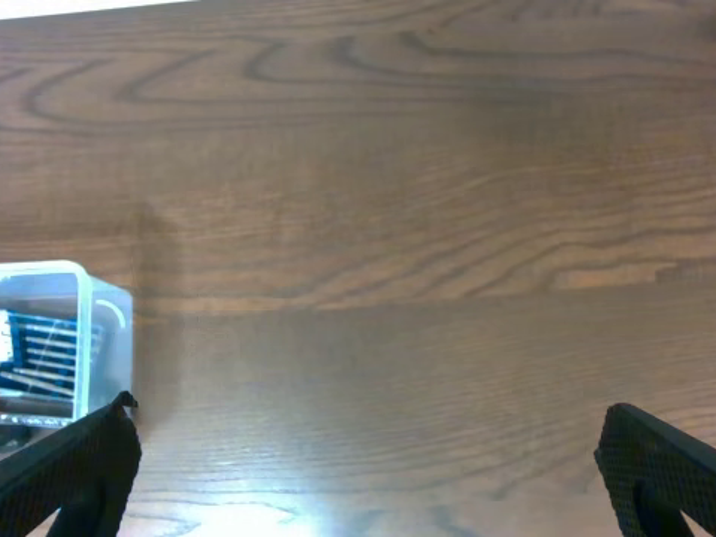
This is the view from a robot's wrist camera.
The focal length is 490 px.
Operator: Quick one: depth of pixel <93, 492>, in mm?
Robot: 85
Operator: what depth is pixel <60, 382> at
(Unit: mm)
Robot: 448
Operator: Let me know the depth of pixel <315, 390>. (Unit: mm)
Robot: 447
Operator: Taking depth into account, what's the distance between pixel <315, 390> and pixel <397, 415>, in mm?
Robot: 78
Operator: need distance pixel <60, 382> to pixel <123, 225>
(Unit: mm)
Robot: 159
